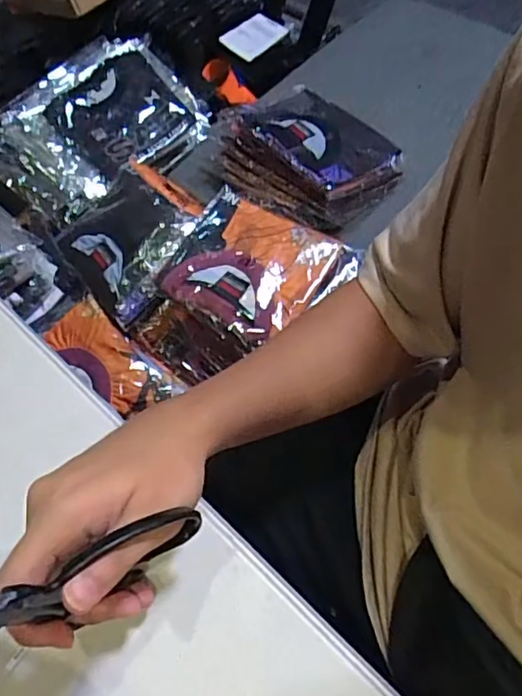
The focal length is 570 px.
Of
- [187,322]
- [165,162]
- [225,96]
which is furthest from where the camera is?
[225,96]

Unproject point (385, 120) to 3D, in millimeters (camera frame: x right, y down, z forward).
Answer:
(218, -401, 983)

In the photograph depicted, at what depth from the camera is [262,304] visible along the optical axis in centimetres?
73.4

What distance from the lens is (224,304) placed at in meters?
0.740

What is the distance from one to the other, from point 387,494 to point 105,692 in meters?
0.267

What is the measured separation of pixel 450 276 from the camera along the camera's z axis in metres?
0.434

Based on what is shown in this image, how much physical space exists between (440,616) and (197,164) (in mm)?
768

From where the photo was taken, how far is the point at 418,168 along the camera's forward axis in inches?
38.55

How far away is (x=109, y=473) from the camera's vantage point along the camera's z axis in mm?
315

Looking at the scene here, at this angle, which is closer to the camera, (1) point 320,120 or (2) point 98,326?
(2) point 98,326

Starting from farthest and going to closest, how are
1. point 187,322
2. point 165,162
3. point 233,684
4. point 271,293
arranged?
point 165,162 > point 187,322 > point 271,293 > point 233,684

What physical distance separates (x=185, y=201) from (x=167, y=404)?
549 millimetres

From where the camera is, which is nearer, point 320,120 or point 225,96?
point 320,120

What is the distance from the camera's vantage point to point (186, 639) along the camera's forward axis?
34.7cm

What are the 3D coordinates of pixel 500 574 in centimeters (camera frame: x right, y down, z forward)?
(15.9, 15.0, 39.6)

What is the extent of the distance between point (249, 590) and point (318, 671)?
56 mm

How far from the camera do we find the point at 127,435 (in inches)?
13.82

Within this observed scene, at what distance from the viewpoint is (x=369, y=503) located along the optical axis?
0.506 meters

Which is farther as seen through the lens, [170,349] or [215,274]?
[170,349]

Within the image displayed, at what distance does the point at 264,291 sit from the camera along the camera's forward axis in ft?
2.422

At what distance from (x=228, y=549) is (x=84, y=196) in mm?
723

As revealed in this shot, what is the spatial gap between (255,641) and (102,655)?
8.8cm

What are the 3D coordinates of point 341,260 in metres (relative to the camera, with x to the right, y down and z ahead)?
(0.108, -0.118, 0.763)
